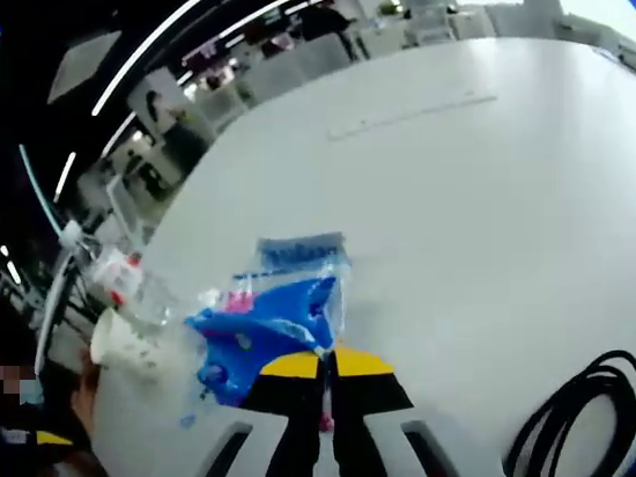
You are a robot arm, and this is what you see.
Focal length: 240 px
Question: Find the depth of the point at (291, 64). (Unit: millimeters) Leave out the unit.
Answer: 801

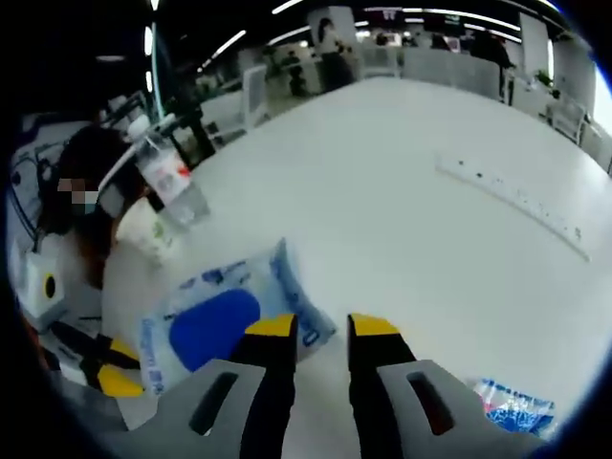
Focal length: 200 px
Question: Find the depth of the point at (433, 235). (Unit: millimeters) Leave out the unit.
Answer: 166

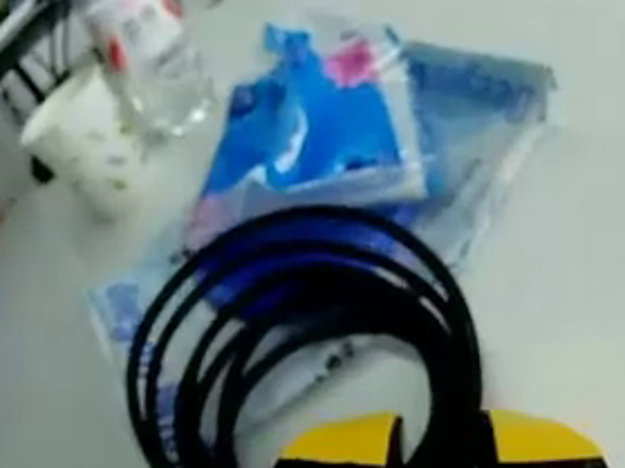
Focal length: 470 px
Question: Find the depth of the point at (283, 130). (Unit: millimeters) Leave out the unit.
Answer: 179

